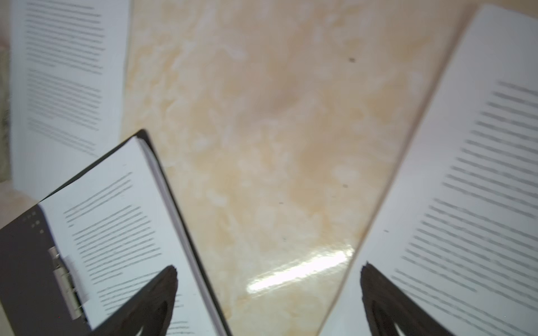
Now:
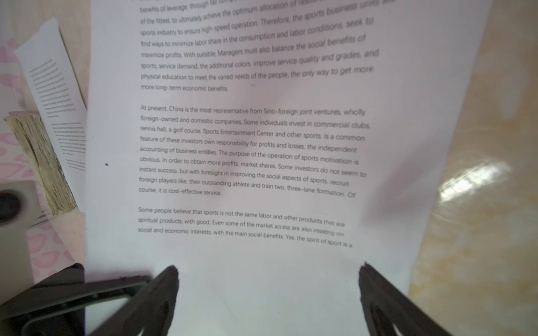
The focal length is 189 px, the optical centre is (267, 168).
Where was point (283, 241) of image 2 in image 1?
hidden
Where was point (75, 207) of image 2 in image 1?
[8, 178]
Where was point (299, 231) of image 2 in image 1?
hidden
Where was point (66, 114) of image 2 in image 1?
[76, 70]
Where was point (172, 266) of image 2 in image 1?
on the gripper
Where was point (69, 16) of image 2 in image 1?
out of view
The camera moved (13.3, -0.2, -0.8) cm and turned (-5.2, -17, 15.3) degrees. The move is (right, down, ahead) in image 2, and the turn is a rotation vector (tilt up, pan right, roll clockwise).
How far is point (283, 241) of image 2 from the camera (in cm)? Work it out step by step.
Same point in image 1: hidden, so can't triangulate
Estimated depth ≈ 13.5 cm
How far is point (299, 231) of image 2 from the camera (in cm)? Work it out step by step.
Same point in image 1: hidden, so can't triangulate
Estimated depth ≈ 13.1 cm
